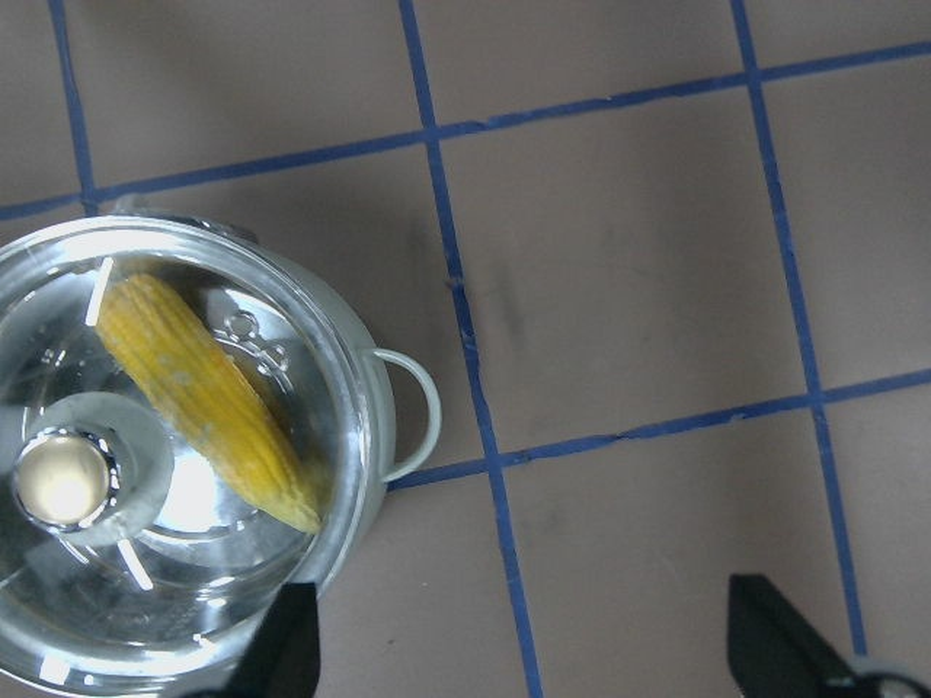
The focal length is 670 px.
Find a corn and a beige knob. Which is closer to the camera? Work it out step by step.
Corn: pixel (150, 330), depth ≈ 37.5 cm
Beige knob: pixel (63, 476), depth ≈ 27.4 cm
Compare the depths: 27.4 < 37.5
Closer: beige knob
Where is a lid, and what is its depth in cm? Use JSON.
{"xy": [182, 425], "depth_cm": 37.8}
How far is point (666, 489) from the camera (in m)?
0.48
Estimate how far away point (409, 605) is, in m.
0.47
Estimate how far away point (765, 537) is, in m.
0.48
